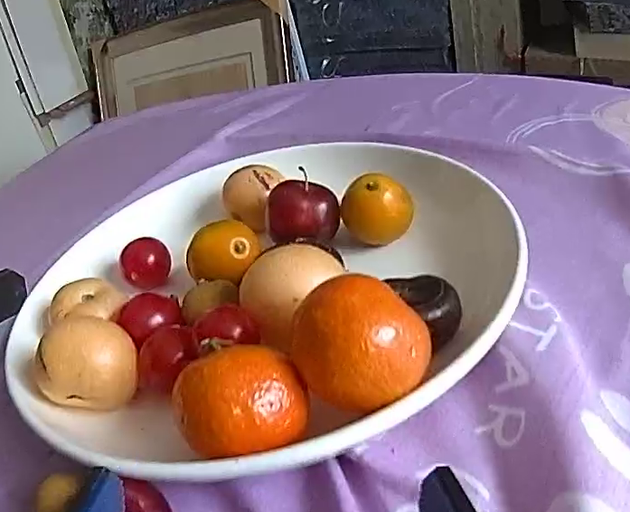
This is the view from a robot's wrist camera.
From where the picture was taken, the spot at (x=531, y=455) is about 17.4cm away.
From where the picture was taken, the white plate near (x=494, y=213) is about 26.1cm away.
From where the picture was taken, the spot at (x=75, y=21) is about 152.0cm away.
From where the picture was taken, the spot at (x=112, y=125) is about 74.5cm away.
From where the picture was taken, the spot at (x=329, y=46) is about 136.1cm away.
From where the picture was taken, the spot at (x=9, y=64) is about 136.4cm away.
